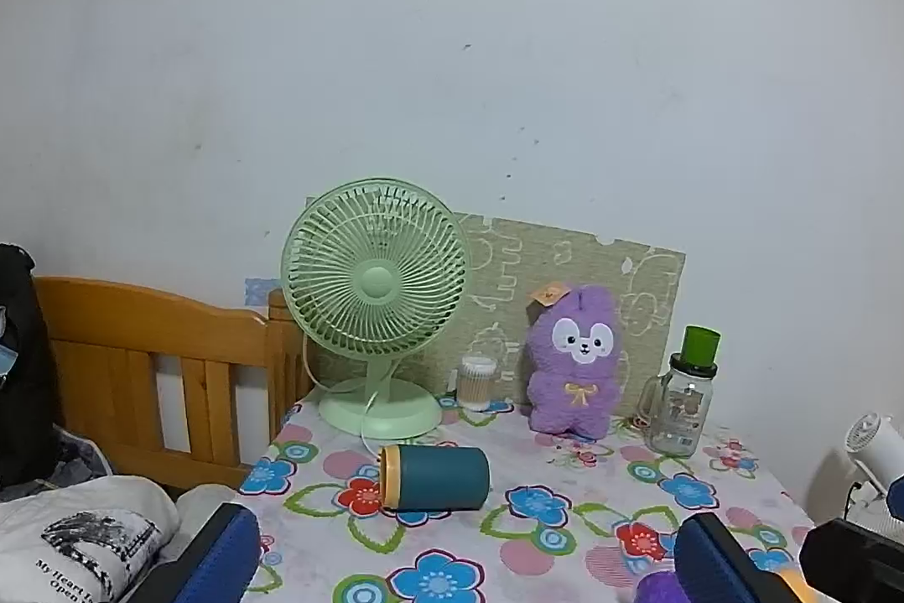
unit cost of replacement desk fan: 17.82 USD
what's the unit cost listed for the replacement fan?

17.82 USD

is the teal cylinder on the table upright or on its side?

It's lying on its side.

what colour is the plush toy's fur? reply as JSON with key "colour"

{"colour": "purple"}

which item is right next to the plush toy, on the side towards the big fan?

A small clear container of cotton swabs is next to it.

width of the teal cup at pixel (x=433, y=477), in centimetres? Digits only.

7.0

